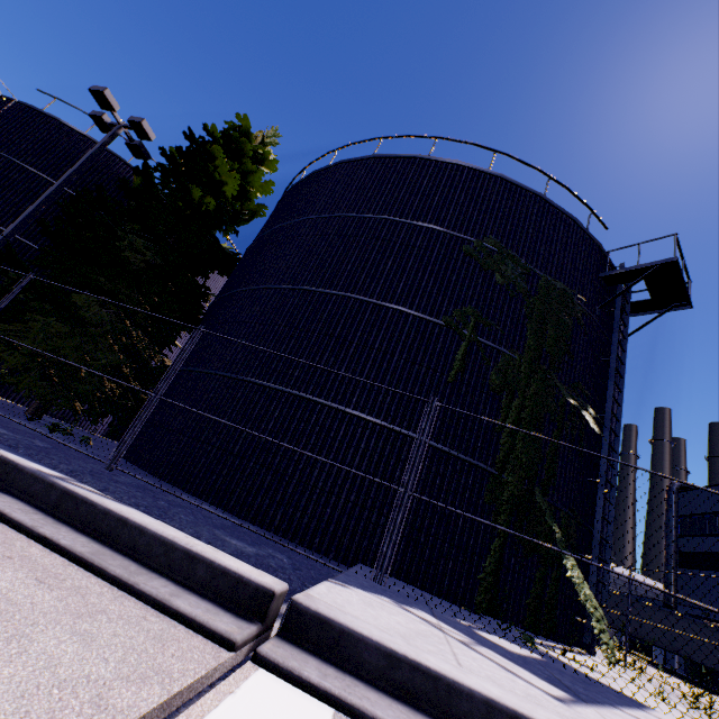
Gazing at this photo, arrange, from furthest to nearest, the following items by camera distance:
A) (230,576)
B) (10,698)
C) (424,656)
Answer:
(230,576) > (424,656) > (10,698)

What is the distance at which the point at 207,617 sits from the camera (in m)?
2.16

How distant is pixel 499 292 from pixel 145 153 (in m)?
14.0

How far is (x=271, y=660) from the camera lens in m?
2.00

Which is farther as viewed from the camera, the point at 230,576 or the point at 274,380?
the point at 274,380

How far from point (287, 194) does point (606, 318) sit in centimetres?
1325

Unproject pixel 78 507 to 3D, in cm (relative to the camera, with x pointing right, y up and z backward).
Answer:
(-225, -118, -287)

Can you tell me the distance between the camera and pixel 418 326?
938 centimetres

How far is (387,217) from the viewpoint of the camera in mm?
11086

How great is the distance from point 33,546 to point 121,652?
1253mm

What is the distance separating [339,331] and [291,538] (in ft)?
16.1

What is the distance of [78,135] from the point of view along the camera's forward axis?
1745 centimetres

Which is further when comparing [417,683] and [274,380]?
[274,380]

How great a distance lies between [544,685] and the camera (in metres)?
3.12

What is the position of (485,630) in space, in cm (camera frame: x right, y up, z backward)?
(177, -379, -503)

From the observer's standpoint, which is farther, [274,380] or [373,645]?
[274,380]

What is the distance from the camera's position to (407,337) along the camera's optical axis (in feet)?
30.2

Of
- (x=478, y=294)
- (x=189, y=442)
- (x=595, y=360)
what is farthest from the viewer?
(x=595, y=360)

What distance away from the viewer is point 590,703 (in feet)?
10.4

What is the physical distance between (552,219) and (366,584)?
12086 mm

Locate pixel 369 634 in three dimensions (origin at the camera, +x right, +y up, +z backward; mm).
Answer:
(62, -1797, -2352)

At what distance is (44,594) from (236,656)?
3.47ft

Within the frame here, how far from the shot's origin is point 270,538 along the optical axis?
559 centimetres
